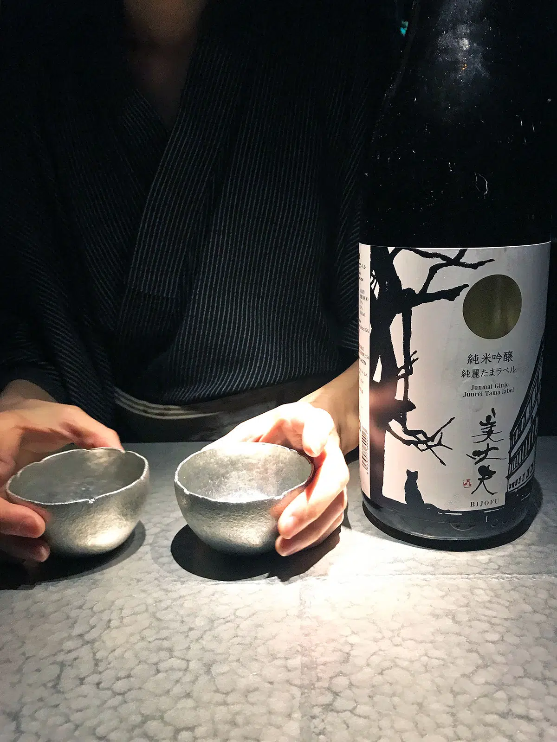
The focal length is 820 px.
what depth is the silver sake cup at (85,497) at
1. 46.8 cm
2. 28.4 cm
3. 17.3 cm
=> 1.
How far away does the spot at (491,386) sit from the point where this was shot?
1. 75.2 cm
2. 42.4 cm
=> 2.
Quick one: depth of the spot at (185,543)?
1. 31.6 cm
2. 46.3 cm
3. 14.6 cm
4. 21.5 cm
=> 2.
Do you think the spot at (488,75) or the spot at (242,143) is closer to the camera?
1. the spot at (242,143)
2. the spot at (488,75)
=> 2.
Q: distance between the spot at (491,386) and the silver sake cup at (85,497)?
1. 33.1 cm
2. 46.5 cm
3. 16.7 cm
4. 23.5 cm
=> 4.
